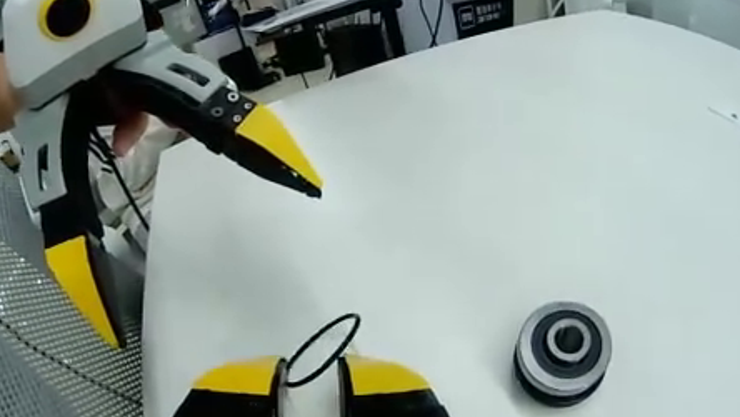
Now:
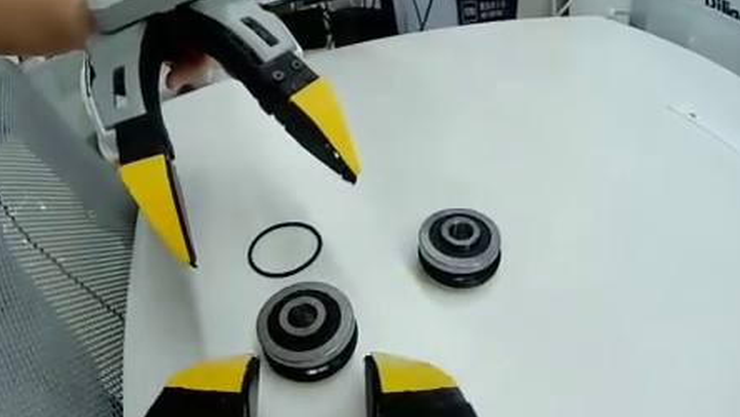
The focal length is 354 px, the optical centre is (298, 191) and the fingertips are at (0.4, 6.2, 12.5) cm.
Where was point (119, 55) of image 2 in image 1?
[43, 133]
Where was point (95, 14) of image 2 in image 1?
[20, 91]
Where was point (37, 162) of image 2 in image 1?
[2, 246]
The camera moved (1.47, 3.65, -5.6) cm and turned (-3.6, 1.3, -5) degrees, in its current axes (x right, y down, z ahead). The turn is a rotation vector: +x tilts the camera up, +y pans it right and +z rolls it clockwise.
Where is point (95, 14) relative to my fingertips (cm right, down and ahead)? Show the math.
Same point in image 1: (20, 91)
Lens distortion: large, but it mostly cancels out here
With the camera's turn undone = (20, 91) rotated by (3.6, -1.3, 5) degrees = (12, 39)
Shift in x = 12 - 95 = -83 px
Pixels from centre = 12 - 298 = -286 px
Depth = (focal length · move right - pixels from centre · move ahead) / shift = (354 · 1.47 - (-286) · (-5.6)) / (-83) = (520.38 - 1601.6) / (-83) = -1081.22 / (-83) = 13.0 cm
Right of the camera ≈ -9.5 cm
Down from the camera ≈ -8.3 cm
Offset = (right, down, depth) - fingertips = (-9.5, -8.3, 13.0) - (0.4, 6.2, 12.5) = (-9.9, -14.5, 0.5) cm
Between the fingers? no
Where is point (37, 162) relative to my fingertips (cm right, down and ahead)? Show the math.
Same point in image 1: (2, 246)
Lens distortion: too large to triangulate
Depth by eye ≈ 20.4 cm
Right of the camera ≈ -18.9 cm
Down from the camera ≈ -2.1 cm
Offset = (right, down, depth) - fingertips = (-18.9, -2.1, 20.4) - (0.4, 6.2, 12.5) = (-19.3, -8.3, 7.9) cm
Between the fingers? no
